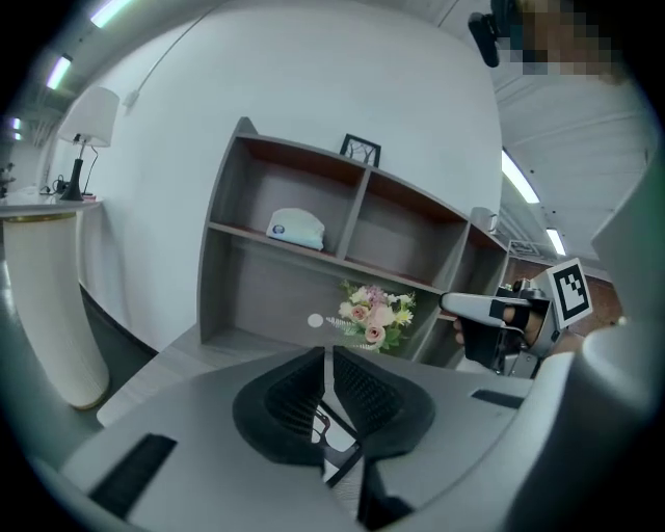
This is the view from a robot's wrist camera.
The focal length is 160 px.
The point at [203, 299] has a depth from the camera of 0.33 m.
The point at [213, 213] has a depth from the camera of 0.29 m.
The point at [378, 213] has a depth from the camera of 0.44 m.
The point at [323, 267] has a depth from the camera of 0.45 m.
